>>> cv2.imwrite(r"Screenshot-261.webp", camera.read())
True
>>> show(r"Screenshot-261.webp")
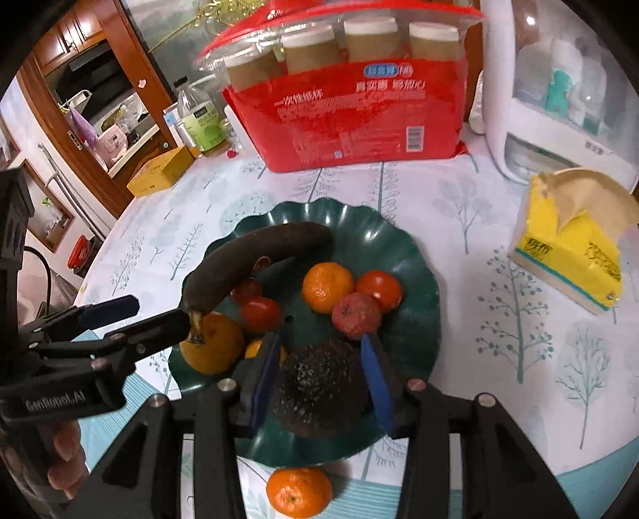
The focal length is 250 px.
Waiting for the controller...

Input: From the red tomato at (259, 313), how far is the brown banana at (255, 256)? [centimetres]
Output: 5
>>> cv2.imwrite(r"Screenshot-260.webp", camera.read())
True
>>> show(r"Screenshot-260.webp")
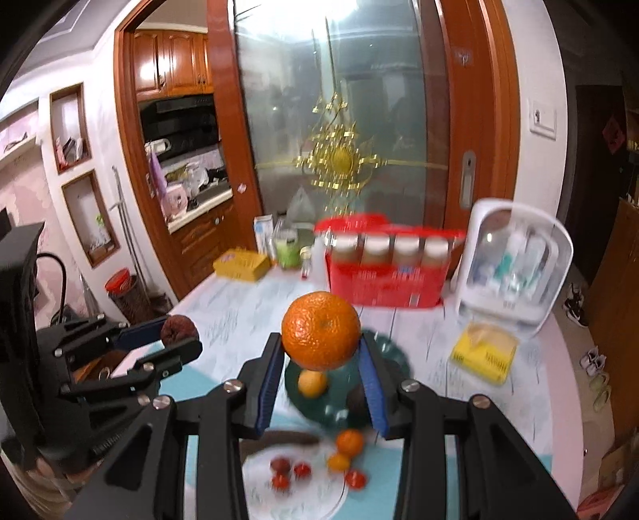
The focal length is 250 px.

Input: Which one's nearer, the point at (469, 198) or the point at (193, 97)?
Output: point at (469, 198)
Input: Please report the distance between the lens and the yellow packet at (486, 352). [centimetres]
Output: 38
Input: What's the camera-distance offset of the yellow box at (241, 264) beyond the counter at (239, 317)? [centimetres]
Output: 13
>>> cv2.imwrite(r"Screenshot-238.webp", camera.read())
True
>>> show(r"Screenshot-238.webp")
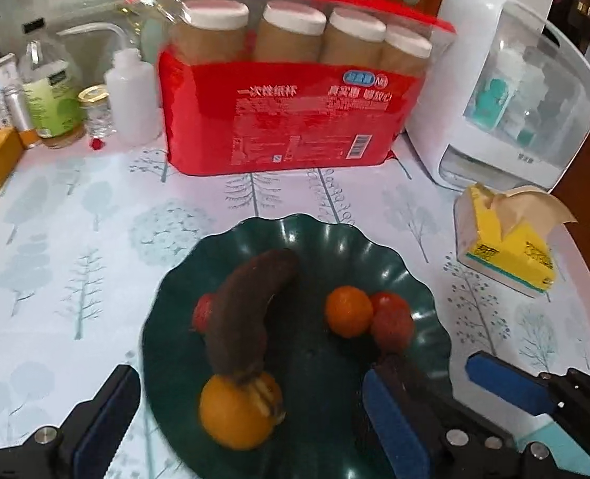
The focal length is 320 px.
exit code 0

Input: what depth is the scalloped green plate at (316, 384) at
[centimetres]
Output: 22
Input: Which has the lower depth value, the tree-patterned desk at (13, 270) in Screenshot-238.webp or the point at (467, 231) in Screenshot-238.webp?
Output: tree-patterned desk at (13, 270) in Screenshot-238.webp
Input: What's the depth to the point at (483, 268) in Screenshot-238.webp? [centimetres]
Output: 33
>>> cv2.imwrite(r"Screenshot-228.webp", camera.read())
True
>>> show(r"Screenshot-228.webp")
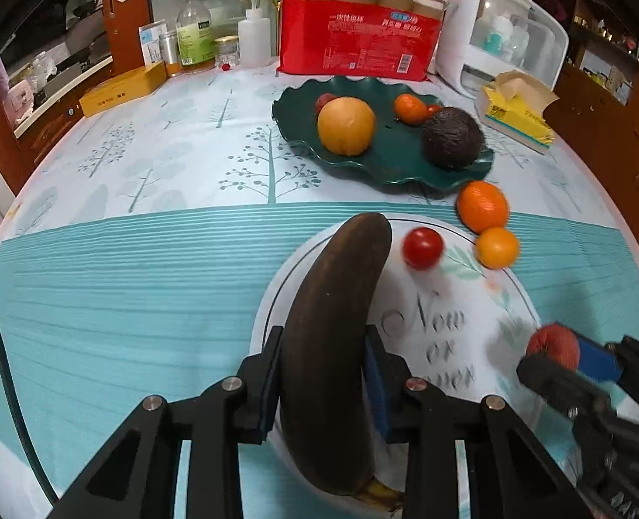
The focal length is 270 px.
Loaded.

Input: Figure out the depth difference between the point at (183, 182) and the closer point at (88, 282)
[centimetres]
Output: 6
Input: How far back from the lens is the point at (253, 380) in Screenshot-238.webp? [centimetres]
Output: 16
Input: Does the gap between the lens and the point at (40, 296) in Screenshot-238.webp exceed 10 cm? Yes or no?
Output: yes
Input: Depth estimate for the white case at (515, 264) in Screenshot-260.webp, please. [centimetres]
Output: 44
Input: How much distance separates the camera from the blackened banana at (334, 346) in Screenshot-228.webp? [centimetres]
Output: 10
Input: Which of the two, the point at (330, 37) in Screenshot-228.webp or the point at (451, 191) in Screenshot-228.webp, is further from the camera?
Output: point at (330, 37) in Screenshot-228.webp
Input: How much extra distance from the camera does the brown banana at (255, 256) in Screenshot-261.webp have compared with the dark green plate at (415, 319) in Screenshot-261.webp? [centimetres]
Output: 3
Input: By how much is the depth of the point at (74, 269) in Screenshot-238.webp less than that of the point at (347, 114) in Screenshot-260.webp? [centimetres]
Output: 31
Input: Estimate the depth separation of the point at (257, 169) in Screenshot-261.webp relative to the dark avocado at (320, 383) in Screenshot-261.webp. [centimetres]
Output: 24
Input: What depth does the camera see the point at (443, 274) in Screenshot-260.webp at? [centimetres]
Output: 51
